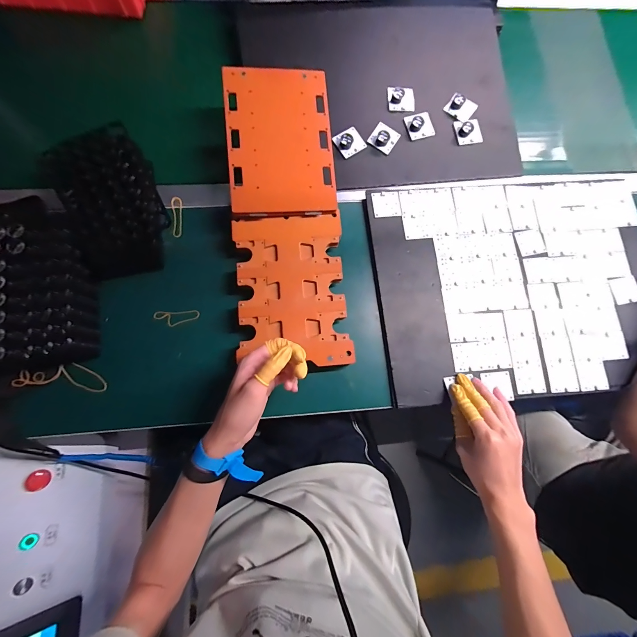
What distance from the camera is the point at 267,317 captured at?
17.07 inches

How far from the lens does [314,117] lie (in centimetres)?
46.0

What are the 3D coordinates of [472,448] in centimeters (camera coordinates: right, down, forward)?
(20.7, 17.5, 39.5)

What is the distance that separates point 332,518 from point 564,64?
3.035 feet

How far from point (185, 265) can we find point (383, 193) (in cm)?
35.0

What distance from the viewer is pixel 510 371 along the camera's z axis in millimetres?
461

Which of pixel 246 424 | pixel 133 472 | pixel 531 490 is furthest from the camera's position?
pixel 531 490

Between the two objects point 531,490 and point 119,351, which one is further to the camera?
point 531,490

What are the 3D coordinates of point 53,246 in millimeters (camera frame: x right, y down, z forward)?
(-367, -100, 406)

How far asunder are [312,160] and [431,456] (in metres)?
1.042

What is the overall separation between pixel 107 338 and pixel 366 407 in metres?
0.414

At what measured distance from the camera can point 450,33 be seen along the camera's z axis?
52.5 cm

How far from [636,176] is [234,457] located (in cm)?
80.8

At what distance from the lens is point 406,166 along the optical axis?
53.1cm

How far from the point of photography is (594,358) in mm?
471

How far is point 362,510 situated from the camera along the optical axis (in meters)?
0.417

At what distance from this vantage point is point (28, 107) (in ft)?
2.318

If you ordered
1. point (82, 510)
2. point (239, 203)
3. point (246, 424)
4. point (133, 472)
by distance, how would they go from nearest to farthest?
point (246, 424), point (239, 203), point (82, 510), point (133, 472)

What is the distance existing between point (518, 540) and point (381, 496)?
0.563 ft

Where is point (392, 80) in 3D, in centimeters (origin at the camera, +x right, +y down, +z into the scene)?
(13.2, -42.5, 52.4)

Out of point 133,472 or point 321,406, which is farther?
point 133,472

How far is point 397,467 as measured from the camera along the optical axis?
3.554 feet
